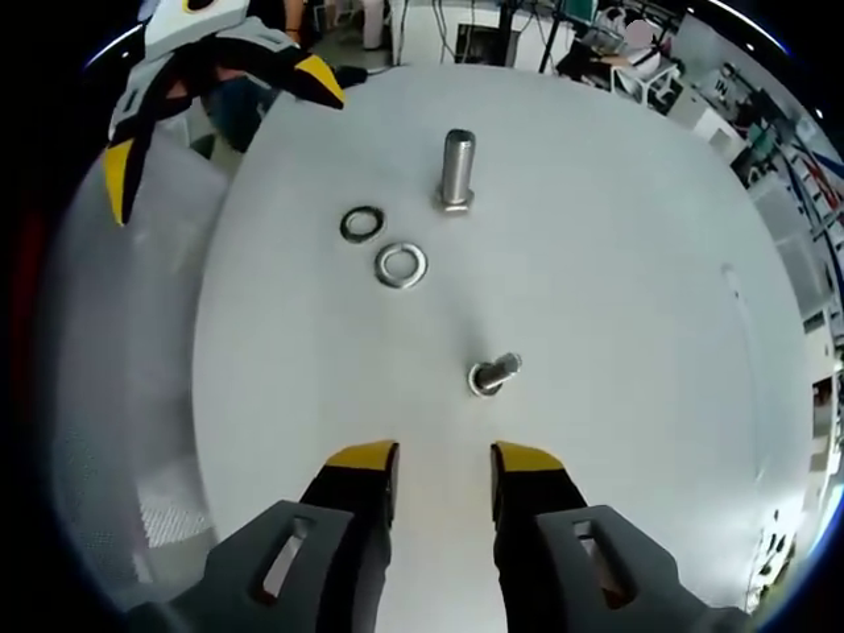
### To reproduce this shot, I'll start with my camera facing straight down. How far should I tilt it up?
20 deg

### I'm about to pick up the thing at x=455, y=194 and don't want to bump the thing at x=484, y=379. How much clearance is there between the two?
11.0 centimetres

